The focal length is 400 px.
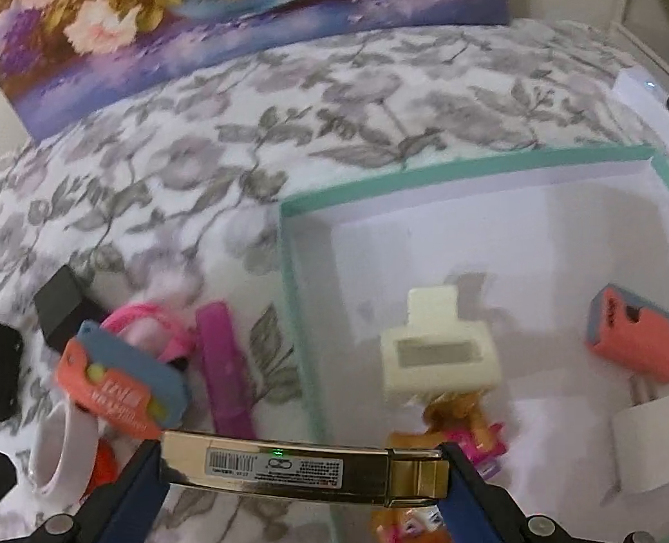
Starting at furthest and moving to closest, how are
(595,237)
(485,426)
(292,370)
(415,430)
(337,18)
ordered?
1. (337,18)
2. (595,237)
3. (292,370)
4. (415,430)
5. (485,426)

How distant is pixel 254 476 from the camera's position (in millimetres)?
91

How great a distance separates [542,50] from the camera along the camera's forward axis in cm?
34.9

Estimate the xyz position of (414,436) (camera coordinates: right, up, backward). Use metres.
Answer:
(0.033, -0.064, -0.144)

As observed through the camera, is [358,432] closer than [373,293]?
Yes

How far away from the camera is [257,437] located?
17.9 cm

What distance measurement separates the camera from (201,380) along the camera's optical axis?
0.198 metres

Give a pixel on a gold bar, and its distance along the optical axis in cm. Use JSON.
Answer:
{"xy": [288, 465], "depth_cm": 9.2}

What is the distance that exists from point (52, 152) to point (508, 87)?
472 mm

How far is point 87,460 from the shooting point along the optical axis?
15.1cm

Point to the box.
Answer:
[307,333]

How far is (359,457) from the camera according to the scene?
0.092 m

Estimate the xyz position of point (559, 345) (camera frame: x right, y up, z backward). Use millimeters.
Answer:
(121, -34, -185)

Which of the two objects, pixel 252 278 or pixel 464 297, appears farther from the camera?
pixel 252 278

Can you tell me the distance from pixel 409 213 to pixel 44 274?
0.270 meters

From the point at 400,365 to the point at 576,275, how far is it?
0.131 meters

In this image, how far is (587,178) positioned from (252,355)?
0.259 metres

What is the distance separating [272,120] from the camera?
0.305m

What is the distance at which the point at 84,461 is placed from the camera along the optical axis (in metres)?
0.149
